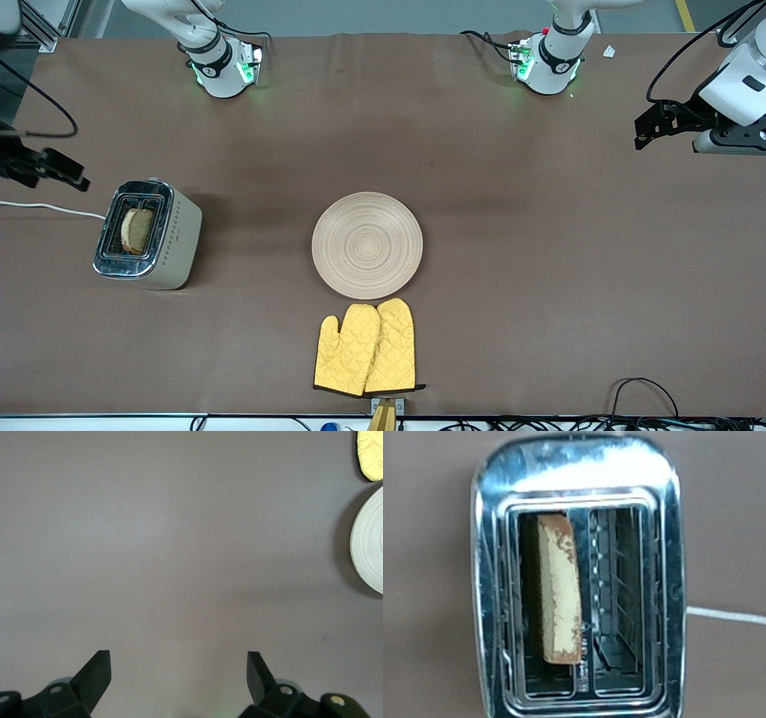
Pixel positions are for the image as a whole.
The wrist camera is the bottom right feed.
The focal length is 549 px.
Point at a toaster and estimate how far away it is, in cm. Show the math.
Pixel: (582, 467)
Endpoints: (474, 599), (684, 590)
Size in the image = sqrt((684 - 474)**2 + (599 - 590)**2) = 210 px
Physical size ~ 15.6 cm
Depth = focal length * physical size / size in the image = 549 * 15.6 / 210 = 40.8 cm
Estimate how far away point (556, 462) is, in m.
0.391
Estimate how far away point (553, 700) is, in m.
0.412
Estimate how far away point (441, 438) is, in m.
0.569
